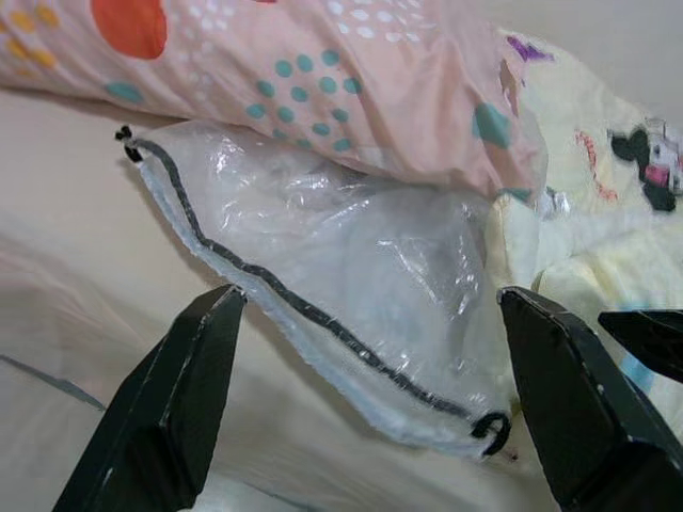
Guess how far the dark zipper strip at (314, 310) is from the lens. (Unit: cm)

It's 31.3 cm away.

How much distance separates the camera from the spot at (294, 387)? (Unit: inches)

Looks like 13.5 in.

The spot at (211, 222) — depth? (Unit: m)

The depth is 0.331 m.

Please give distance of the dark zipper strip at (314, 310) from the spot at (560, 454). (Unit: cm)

The distance is about 24.1 cm.

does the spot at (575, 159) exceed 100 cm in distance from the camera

nope

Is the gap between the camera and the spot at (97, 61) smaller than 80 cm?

yep

